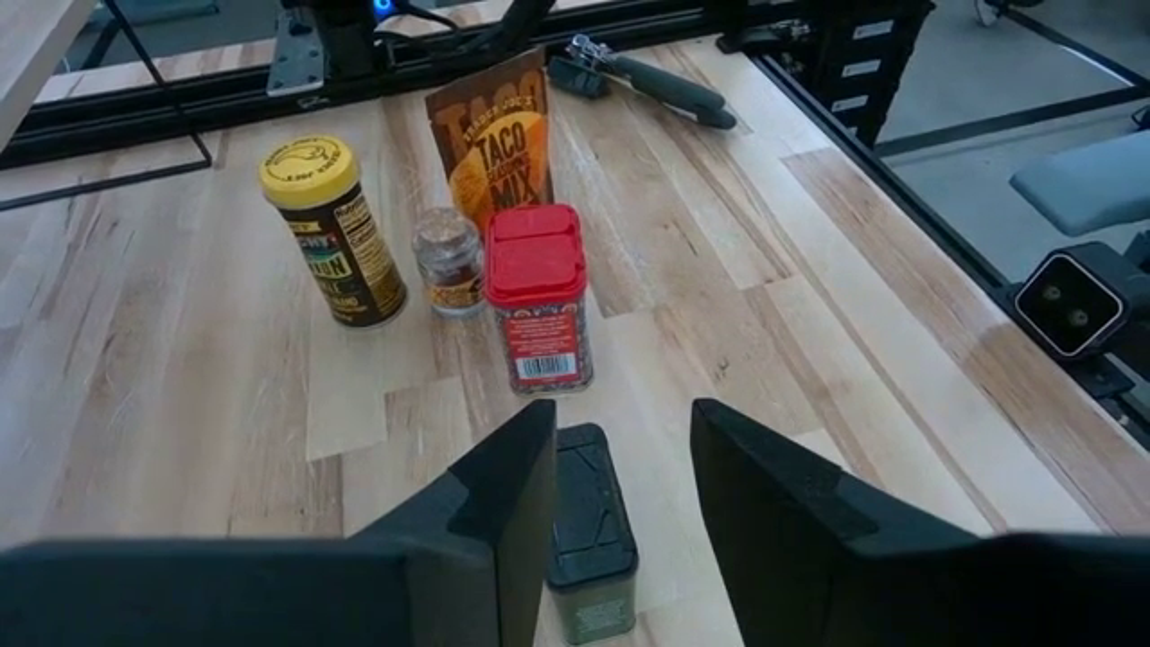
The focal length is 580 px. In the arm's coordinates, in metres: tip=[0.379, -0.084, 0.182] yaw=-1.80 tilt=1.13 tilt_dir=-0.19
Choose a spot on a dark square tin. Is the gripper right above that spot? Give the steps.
Dark square tin: at (588, 550)
Spot straight below the gripper: below the picture
Gap right in the picture: about -0.016 m
Gap up in the picture: about 0.018 m
Picture right, in the arm's axes = (cos(yaw), sin(yaw)) = (cos(-1.80), sin(-1.80)) = (-0.227, -0.974)
Picture up, in the arm's axes = (-sin(yaw), cos(yaw)) = (0.974, -0.227)
Move = gap right * picture right + gap up * picture up = -0.016 * (-0.227, -0.974) + 0.018 * (0.974, -0.227) = (0.021, 0.011) m
Target = tip + move = (0.379, -0.084) + (0.021, 0.011) = (0.400, -0.073) m
Distance to move = sqrt(0.021^2 + 0.011^2) = 0.024 m
Lined up (within 0.02 m)? 0.024 >= 0.02, so no
